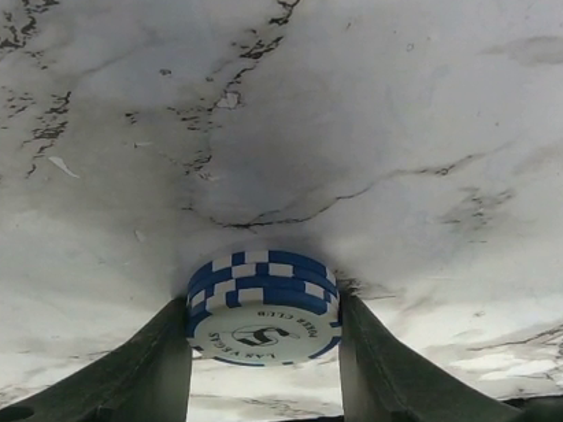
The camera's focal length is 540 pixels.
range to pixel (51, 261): 0.129 meters.
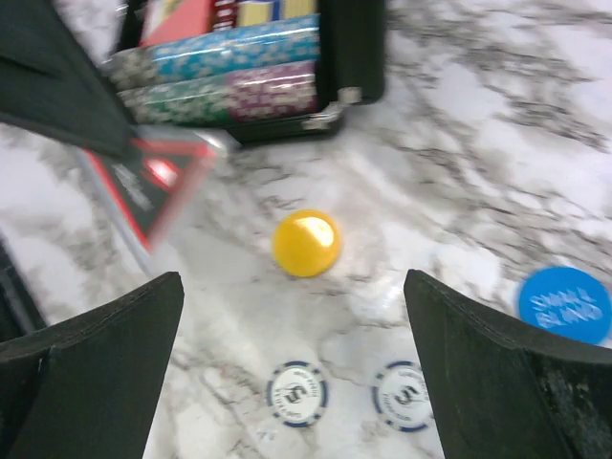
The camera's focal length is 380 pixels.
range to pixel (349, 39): 0.197 meters.
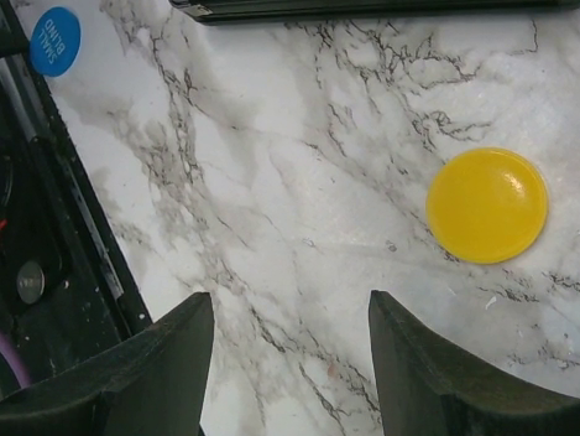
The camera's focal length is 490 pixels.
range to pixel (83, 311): 0.330 meters.
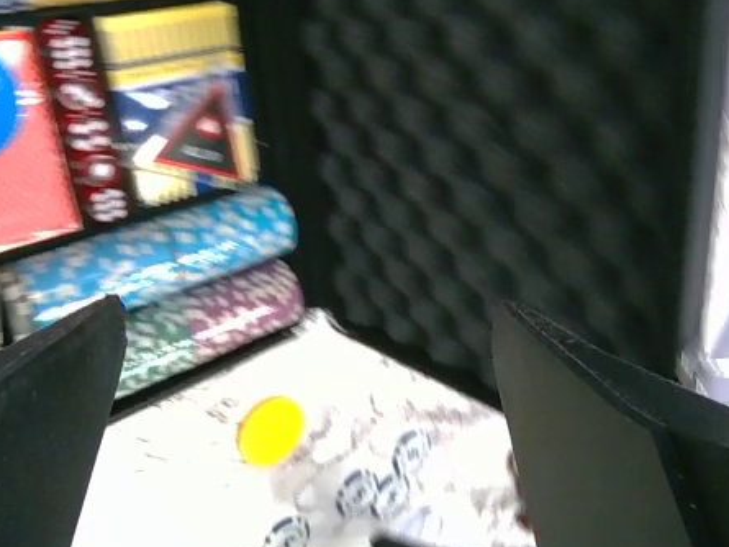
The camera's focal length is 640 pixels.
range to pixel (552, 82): 0.236 meters.
